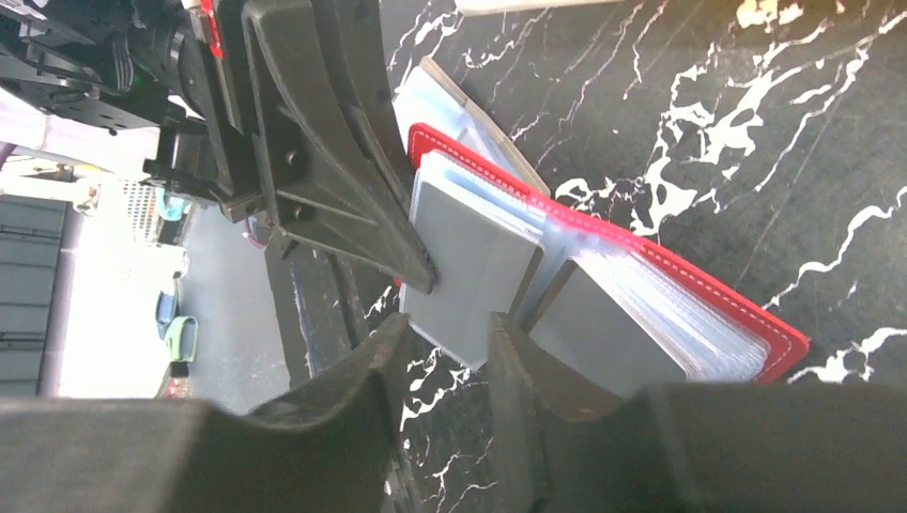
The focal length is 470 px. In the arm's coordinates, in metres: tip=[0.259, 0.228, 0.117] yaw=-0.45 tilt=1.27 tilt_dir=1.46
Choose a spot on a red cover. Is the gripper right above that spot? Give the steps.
Red cover: pixel (788, 342)
Spot straight below the gripper: (537, 329)
Gap right in the picture ≈ 0.076 m
Gap up in the picture ≈ -0.009 m
Picture right, in the arm's axes = (cos(yaw), sin(yaw)) = (cos(-0.45), sin(-0.45)) = (0.900, -0.435)
Picture up, in the arm's axes = (-sin(yaw), cos(yaw)) = (0.435, 0.900)
Move = gap right · picture right + gap up · picture up = 0.076 · (0.900, -0.435) + (-0.009) · (0.435, 0.900) = (0.064, -0.041) m
Target = tip + move = (0.259, 0.228) + (0.064, -0.041) = (0.323, 0.187) m
Distance to move = √(0.064² + (-0.041)²) = 0.076 m
Lined up (within 0.02 m)? 0.076 ≥ 0.02, so no
